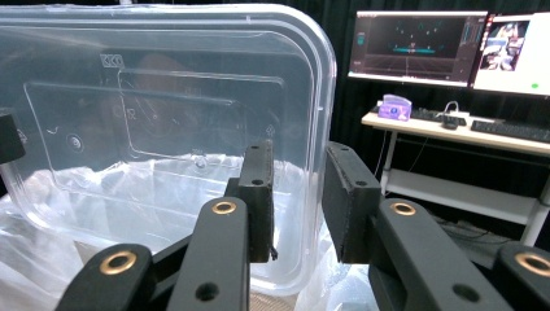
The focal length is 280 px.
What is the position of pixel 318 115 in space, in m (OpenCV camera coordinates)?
(0.016, -0.014, 0.102)

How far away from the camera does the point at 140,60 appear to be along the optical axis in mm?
155

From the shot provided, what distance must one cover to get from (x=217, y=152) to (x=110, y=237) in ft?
0.321

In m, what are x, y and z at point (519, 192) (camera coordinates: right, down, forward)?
(1.388, 0.211, 1.586)

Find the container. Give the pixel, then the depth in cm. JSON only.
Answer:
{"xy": [161, 130], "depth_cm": 17.3}

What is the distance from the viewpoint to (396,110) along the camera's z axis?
132.1 cm

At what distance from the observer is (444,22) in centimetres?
139.8

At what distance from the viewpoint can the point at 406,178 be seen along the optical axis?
176.8cm

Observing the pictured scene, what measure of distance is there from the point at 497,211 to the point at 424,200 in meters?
0.358

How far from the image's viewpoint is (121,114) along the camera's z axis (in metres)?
0.174

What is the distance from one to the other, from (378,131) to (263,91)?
1.906 m

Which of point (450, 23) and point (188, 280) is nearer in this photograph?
point (188, 280)

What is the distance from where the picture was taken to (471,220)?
1723 millimetres

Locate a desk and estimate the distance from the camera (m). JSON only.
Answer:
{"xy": [430, 128], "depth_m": 1.261}

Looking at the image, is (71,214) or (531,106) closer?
(71,214)

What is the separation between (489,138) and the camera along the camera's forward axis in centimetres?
118.5

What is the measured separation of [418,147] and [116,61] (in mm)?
1890

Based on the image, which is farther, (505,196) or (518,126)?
(505,196)

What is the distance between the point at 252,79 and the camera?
0.438 feet

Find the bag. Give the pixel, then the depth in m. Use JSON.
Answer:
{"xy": [97, 195], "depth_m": 0.194}
